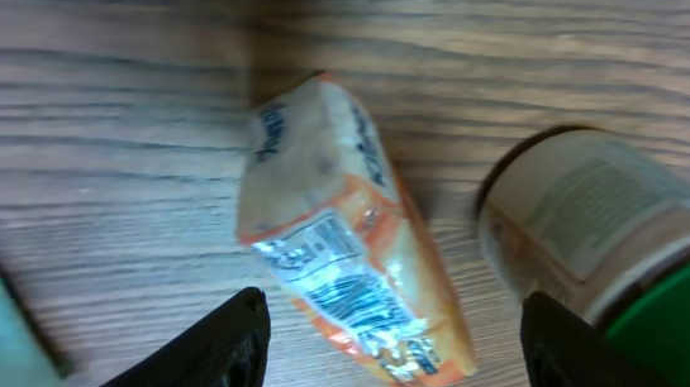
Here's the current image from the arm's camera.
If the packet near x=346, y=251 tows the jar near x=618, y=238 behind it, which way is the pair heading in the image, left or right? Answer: left
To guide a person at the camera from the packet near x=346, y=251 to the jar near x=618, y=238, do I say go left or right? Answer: right
